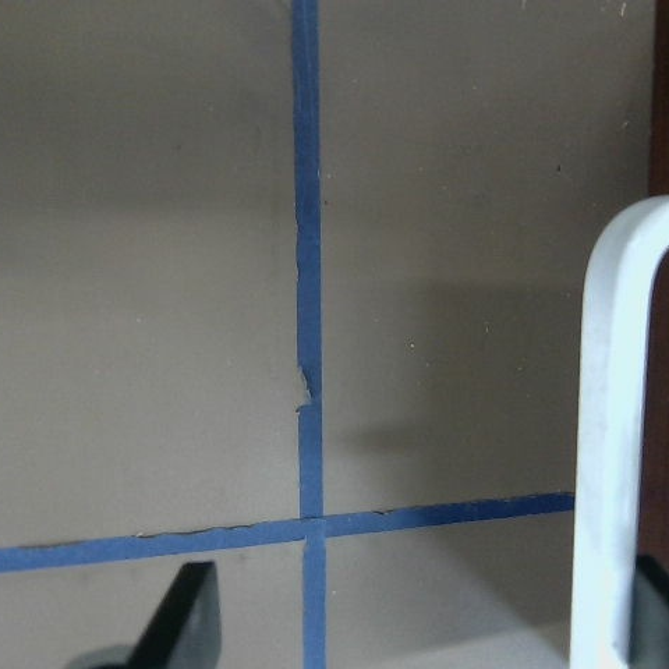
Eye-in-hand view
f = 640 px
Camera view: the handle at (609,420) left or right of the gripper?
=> right
